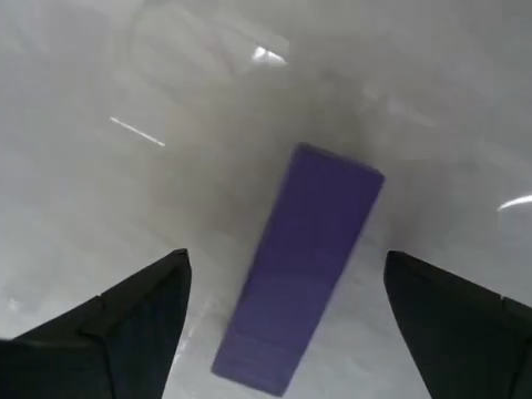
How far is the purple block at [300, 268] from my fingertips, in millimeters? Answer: Looks like 6mm.
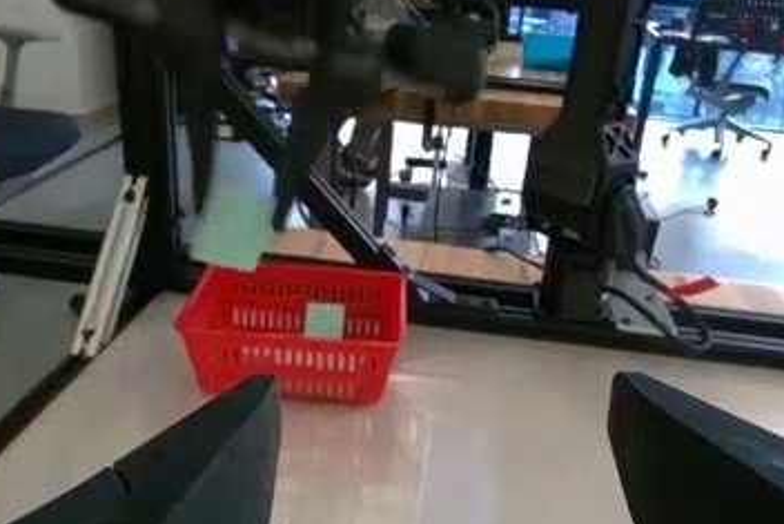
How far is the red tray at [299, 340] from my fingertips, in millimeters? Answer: Looks like 369mm.
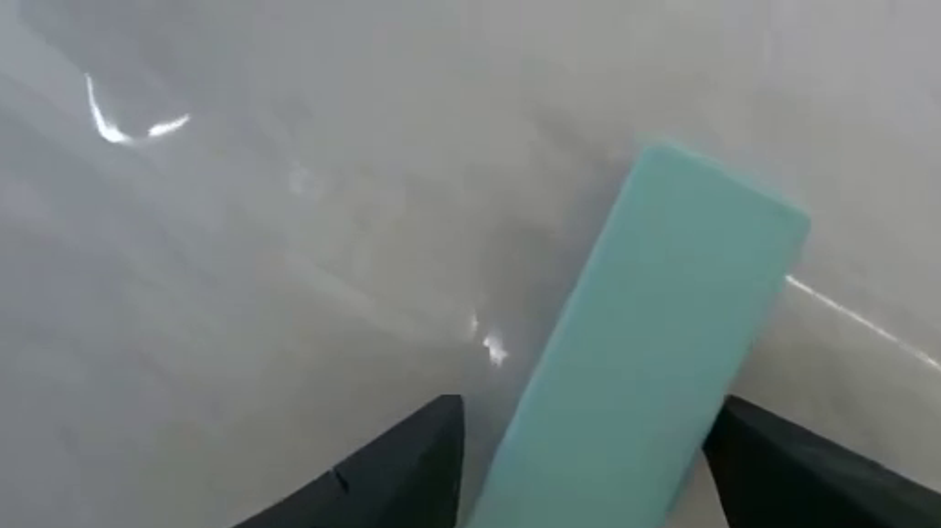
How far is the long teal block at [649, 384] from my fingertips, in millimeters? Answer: Looks like 22mm.
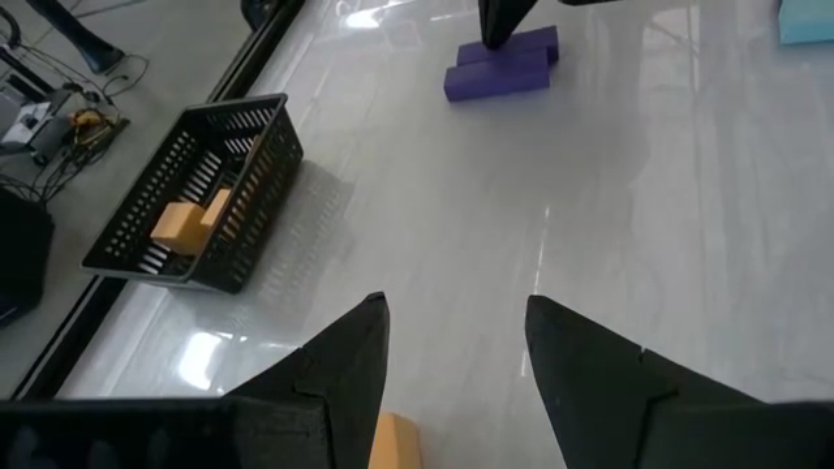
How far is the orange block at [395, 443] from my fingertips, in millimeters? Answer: Looks like 101mm.
